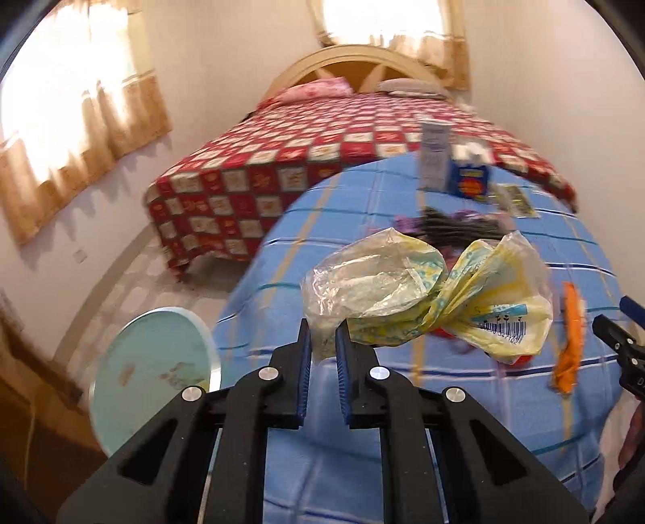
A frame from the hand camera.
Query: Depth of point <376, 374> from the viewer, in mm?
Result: Relative to the camera, point <376, 374> sits at a depth of 73 mm.
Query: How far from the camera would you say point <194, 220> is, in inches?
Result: Point <194, 220> has a depth from the camera of 35.2 in.
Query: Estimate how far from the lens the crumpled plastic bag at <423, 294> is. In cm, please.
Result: The distance between the lens and the crumpled plastic bag at <423, 294> is 10.6 cm.
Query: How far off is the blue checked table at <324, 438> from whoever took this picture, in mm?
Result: The camera sees the blue checked table at <324, 438> at a depth of 159 mm.
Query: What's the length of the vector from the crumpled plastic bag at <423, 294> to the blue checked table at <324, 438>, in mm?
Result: The actual distance between the crumpled plastic bag at <423, 294> and the blue checked table at <324, 438> is close to 138 mm.
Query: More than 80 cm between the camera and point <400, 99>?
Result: yes
